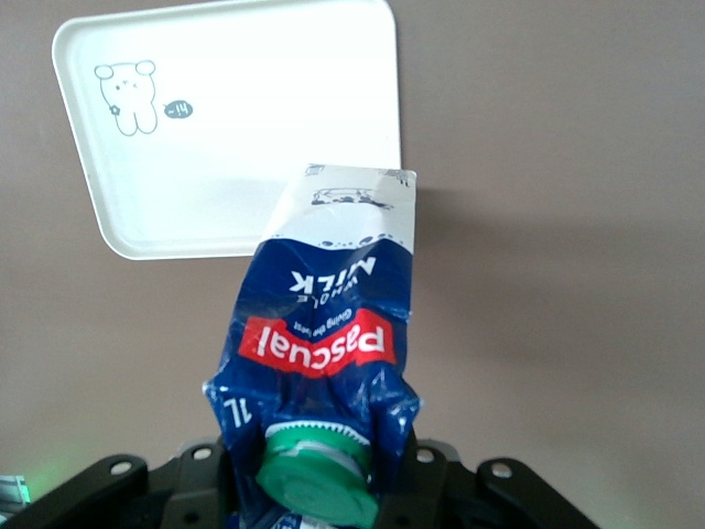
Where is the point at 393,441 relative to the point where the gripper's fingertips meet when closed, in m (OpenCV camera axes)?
(0.021, -0.012, -0.048)

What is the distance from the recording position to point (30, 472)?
22.45 inches

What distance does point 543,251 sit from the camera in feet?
1.305

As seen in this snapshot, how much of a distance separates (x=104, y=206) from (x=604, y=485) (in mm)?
619

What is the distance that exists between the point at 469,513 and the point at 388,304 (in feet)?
0.206

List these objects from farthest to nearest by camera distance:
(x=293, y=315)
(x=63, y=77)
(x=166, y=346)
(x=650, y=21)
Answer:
(x=166, y=346) > (x=63, y=77) > (x=650, y=21) > (x=293, y=315)

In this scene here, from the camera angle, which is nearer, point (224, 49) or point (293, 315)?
point (293, 315)

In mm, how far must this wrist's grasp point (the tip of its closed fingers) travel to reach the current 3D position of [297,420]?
54

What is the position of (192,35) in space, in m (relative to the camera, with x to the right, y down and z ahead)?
(-0.143, -0.202, 0.371)

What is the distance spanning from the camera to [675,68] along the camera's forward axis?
339 mm

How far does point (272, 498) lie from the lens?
0.389 ft

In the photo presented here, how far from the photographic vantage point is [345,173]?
0.774 ft

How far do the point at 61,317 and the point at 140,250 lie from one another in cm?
14.1

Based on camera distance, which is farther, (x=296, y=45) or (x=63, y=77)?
(x=63, y=77)

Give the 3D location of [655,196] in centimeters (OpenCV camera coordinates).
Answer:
(26.4, -6.1, 37.1)

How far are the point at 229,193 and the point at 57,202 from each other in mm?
188

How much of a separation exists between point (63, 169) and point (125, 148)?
0.244 ft

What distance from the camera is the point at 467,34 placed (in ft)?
1.140

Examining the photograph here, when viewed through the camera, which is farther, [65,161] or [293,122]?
[65,161]

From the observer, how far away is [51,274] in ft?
1.530

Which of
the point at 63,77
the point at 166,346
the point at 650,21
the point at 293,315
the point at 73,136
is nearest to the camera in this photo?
the point at 293,315

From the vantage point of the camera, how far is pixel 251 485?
0.119 meters

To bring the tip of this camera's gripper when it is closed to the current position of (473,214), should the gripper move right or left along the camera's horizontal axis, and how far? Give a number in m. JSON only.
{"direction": "right", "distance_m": 0.120}

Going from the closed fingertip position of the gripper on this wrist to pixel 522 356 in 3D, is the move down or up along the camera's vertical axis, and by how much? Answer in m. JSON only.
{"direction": "down", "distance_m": 0.033}

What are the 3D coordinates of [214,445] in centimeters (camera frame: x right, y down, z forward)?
(-4.1, 5.2, 12.2)

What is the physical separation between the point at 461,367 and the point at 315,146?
0.878 ft

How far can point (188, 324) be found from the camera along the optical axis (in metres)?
0.467
